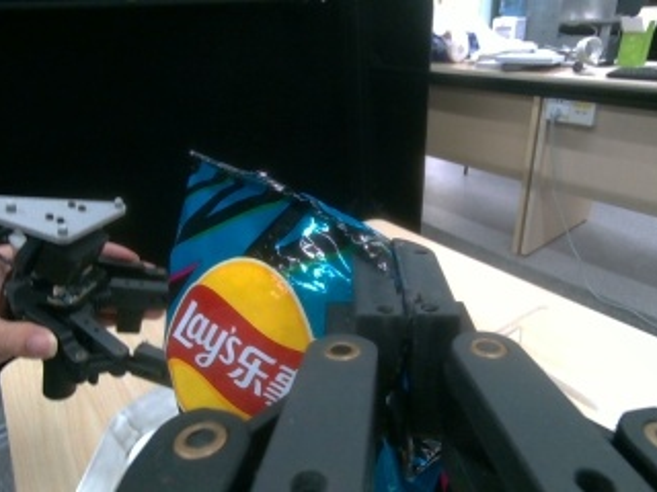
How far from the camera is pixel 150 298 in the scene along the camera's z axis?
34.2cm

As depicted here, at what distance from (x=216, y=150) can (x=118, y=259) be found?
3.626ft

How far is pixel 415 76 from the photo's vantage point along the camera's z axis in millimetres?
1421

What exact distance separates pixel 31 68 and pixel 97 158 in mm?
246

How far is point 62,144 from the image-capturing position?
1162 millimetres

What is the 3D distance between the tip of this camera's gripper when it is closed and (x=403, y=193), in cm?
158.1

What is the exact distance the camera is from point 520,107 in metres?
1.64

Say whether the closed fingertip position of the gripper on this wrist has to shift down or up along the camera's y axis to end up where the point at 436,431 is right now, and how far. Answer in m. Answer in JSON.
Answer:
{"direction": "down", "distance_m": 0.026}

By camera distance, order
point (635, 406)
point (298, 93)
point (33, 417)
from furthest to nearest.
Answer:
point (298, 93) → point (33, 417) → point (635, 406)

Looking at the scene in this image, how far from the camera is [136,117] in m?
1.24

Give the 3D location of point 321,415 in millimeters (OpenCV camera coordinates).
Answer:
(-1, 22, 58)

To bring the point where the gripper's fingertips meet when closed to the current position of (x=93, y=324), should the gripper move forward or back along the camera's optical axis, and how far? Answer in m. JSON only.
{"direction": "forward", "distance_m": 0.184}

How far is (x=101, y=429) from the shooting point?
43.0 cm

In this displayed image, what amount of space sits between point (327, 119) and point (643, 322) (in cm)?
129.9

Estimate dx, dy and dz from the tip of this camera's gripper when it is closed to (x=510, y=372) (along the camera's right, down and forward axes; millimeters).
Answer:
(13, 10, -46)

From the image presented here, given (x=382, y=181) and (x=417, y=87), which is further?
(x=382, y=181)

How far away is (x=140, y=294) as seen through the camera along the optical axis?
0.34 metres

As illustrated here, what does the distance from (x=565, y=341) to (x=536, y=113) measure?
1339 mm

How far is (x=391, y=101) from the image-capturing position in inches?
60.02

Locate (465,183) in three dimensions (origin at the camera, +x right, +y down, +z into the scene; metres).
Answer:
(0.824, -0.376, 2.651)

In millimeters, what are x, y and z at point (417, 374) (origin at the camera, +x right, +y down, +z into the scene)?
(17, 24, 82)

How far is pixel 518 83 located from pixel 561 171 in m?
0.58

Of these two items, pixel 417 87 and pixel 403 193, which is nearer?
pixel 417 87

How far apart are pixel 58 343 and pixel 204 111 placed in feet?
3.84

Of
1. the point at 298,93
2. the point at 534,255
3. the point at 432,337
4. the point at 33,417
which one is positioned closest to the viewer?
the point at 432,337

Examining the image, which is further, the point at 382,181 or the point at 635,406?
the point at 382,181

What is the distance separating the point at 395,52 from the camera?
1.44 m
